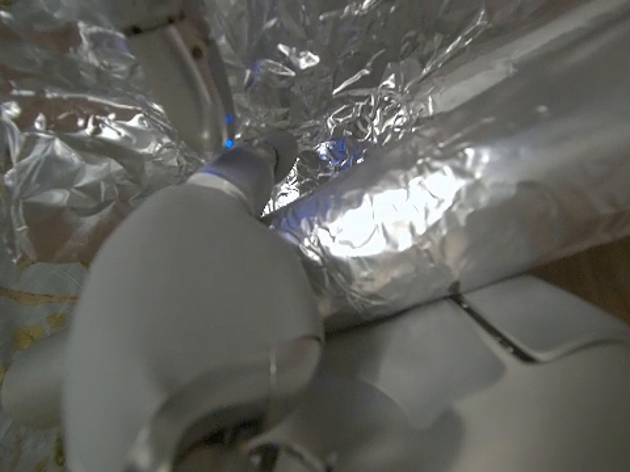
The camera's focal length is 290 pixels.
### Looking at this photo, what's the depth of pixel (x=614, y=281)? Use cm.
Looks like 14.6 centimetres.

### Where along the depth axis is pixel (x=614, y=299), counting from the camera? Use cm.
Around 14.2 centimetres.

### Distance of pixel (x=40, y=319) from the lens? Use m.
I'd estimate 0.365 metres.

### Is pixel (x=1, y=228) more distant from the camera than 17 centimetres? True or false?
True.

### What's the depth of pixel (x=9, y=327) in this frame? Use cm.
Roughly 34.4 centimetres from the viewpoint.

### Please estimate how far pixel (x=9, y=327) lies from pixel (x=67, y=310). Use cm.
approx 5.3 centimetres

